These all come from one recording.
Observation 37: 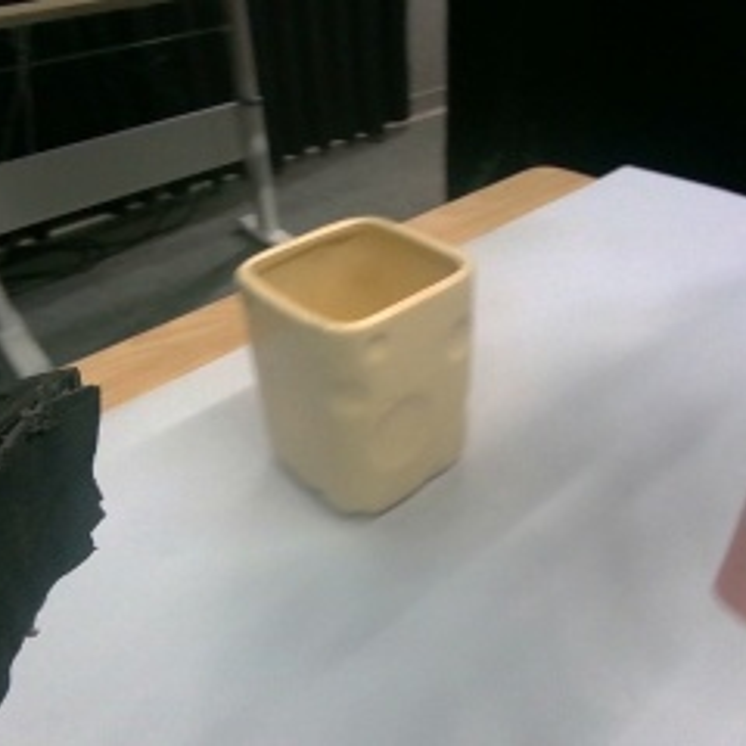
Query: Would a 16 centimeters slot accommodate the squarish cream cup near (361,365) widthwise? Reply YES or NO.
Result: YES.
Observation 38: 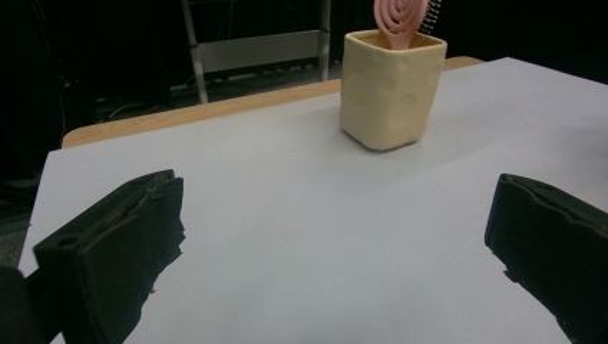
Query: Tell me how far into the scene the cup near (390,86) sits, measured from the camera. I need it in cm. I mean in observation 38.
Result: 30 centimeters or so.
